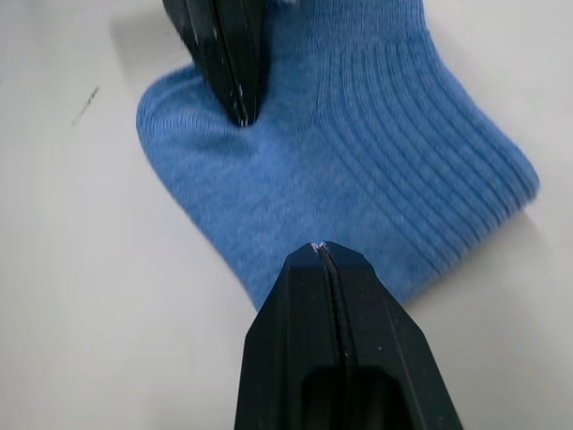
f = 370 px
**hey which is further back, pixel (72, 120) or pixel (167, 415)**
pixel (72, 120)

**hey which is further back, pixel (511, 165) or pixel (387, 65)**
pixel (387, 65)

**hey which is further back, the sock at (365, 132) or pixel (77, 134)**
pixel (77, 134)

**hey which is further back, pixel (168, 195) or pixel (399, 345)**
pixel (168, 195)

